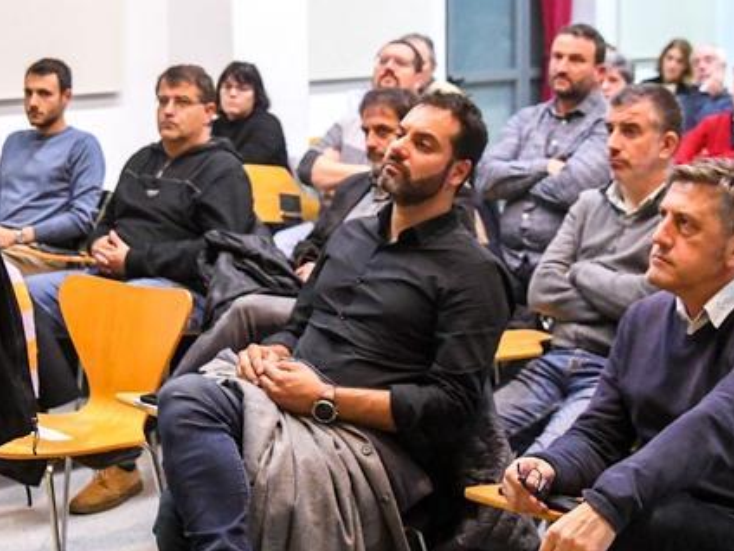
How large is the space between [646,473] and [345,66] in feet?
23.0

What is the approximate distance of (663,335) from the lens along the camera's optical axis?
3.22m

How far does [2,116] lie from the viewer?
825cm

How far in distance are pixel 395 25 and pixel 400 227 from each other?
6395 millimetres

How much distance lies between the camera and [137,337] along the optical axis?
4.49 meters

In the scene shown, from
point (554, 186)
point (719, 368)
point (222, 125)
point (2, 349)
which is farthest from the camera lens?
point (222, 125)

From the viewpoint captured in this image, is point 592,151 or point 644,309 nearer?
point 644,309

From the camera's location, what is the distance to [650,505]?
2.92 meters

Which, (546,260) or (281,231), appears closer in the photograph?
(546,260)

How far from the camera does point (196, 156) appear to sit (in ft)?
18.8

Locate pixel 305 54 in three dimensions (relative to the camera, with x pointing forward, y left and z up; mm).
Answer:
(9162, 322, 1160)

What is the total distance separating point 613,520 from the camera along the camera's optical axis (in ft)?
9.25

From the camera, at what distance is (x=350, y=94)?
31.9ft

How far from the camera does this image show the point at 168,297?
4396mm

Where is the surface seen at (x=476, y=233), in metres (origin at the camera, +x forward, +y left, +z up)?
(4.49, -0.28, 0.11)

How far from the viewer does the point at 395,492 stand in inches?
137

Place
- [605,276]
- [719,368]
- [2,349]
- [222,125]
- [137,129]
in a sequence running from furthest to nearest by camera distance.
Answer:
[137,129]
[222,125]
[605,276]
[719,368]
[2,349]

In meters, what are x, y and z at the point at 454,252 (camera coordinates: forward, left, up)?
(3.60, -0.18, 0.05)

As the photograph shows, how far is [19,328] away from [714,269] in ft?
4.15

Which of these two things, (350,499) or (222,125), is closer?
(350,499)

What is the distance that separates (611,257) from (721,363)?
1.36 metres

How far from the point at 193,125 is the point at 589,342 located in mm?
1838

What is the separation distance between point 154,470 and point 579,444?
99.4 inches
